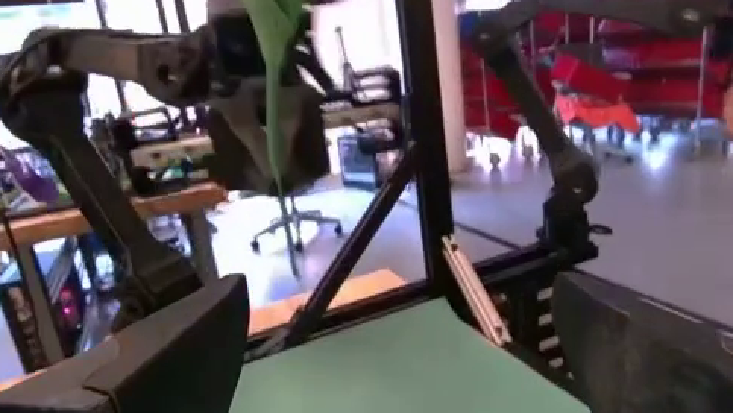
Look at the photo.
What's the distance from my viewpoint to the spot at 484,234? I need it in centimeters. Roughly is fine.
327 centimeters
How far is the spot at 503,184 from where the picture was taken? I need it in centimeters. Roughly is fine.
430 centimeters
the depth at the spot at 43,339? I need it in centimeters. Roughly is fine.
165 centimeters
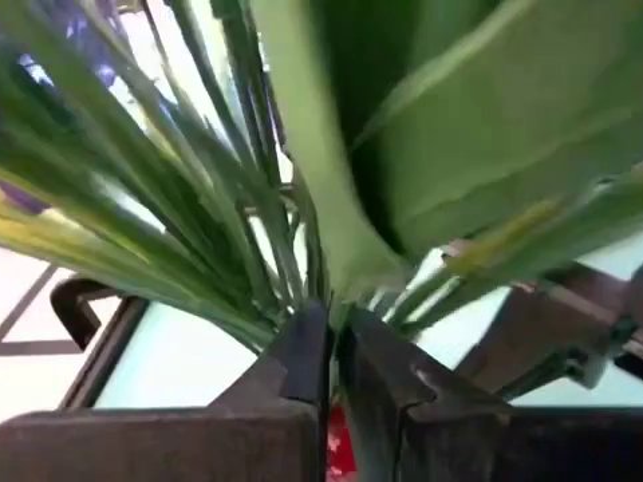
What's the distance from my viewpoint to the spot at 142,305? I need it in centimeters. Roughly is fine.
40 centimeters
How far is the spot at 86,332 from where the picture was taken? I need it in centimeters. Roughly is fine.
42 centimeters
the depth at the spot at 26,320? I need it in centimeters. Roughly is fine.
175 centimeters
